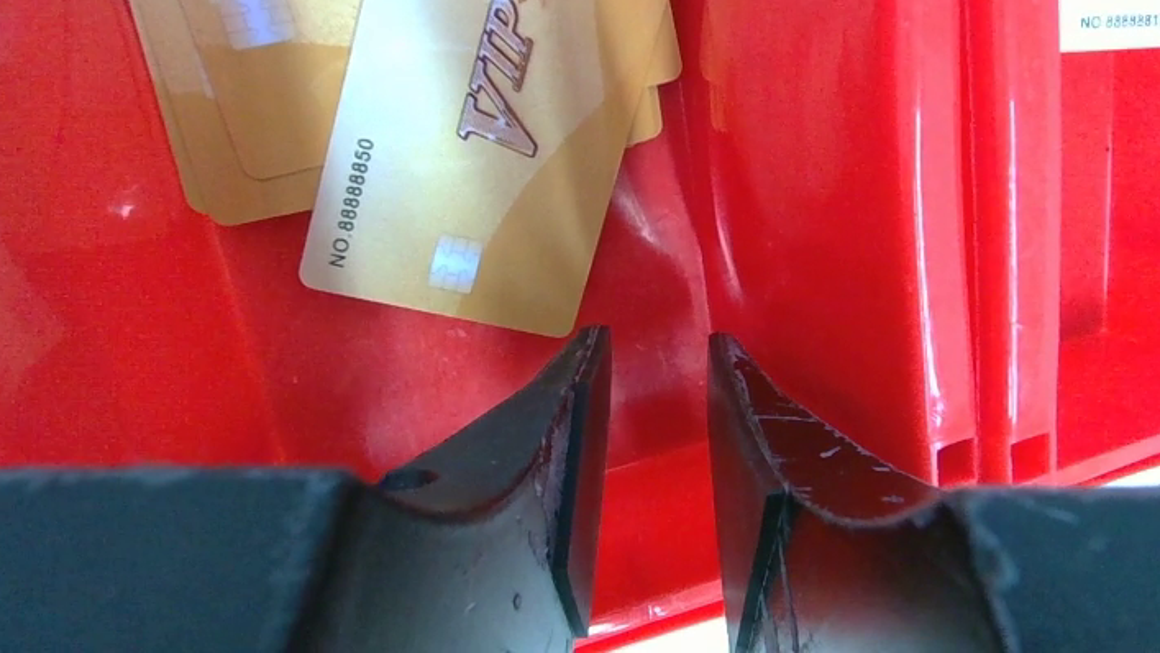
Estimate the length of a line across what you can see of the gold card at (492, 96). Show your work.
Physical size ≈ 5.2 cm
Opposite edges: (350, 61), (627, 130)
Size in the image = √((627 − 350)² + (130 − 61)²) = 285 px
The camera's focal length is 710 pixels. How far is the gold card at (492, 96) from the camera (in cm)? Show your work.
Depth = focal length × physical size / size in the image = 710 × 5.2 / 285 = 13.0 cm
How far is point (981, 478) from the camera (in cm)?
10.0
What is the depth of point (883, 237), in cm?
9.7
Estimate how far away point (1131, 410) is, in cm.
17.1
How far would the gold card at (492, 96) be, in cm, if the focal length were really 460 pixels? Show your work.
Depth = focal length × physical size / size in the image = 460 × 5.2 / 285 = 8.4 cm
